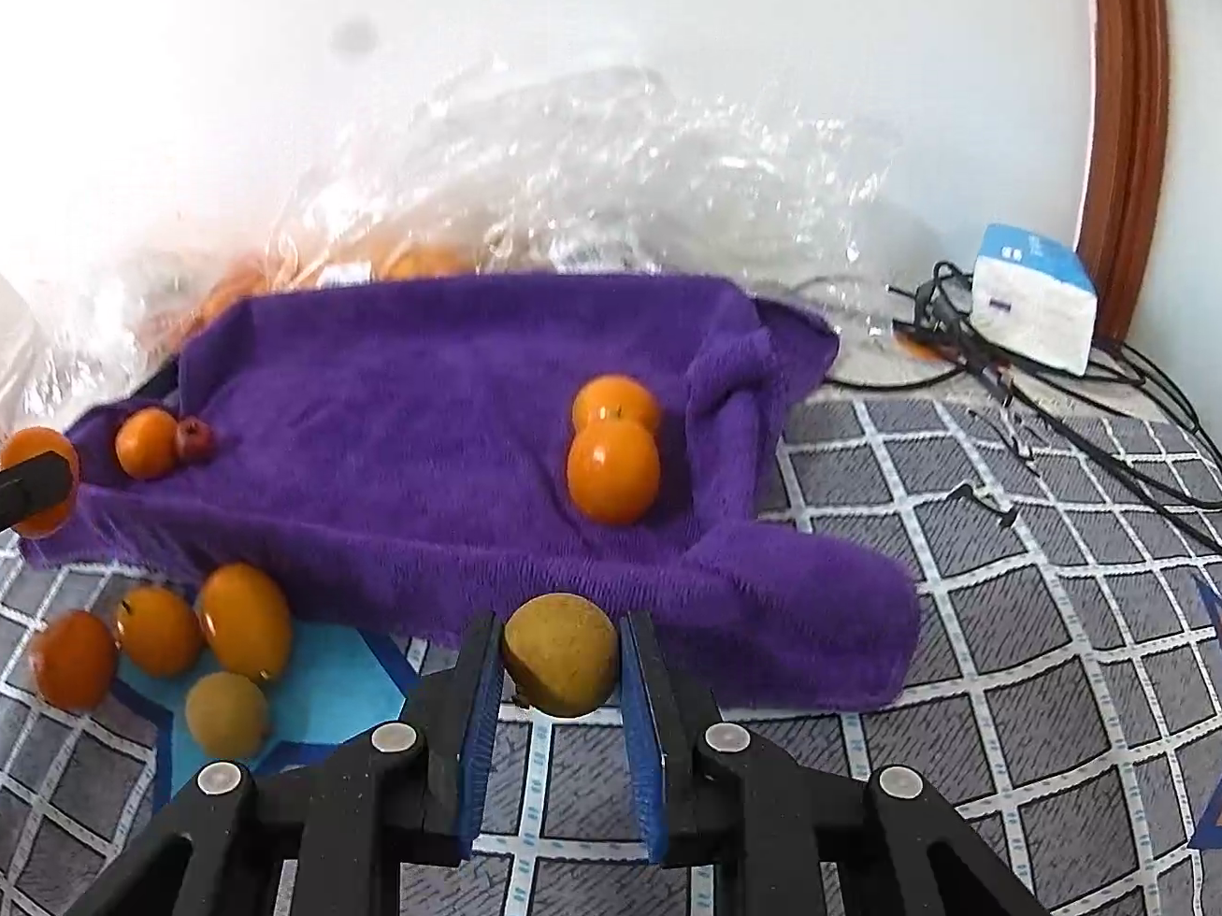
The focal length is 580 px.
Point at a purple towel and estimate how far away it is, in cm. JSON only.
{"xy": [409, 407], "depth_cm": 27.4}
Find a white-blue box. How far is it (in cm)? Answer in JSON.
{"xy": [1036, 295], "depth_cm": 24.6}
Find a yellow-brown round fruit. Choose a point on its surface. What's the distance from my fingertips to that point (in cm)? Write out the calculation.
Where the fingertips would meet: at (563, 642), depth ≈ 12.9 cm
Yellow-brown round fruit: at (561, 665), depth ≈ 10.5 cm
Ahead = object depth − fingertip depth = 10.5 − 12.9 = -2.4 cm
Right of the fingertips ≈ -0.1 cm
Down from the fingertips ≈ -0.3 cm
Distance = √(ahead² + right² + down²) = √((-2.4)² + (-0.1)² + (-0.3)²) = 2.4 cm
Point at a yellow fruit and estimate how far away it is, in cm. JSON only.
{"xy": [227, 716], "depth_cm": 13.7}
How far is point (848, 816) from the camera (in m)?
0.061
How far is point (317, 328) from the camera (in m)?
0.342
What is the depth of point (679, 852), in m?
0.063
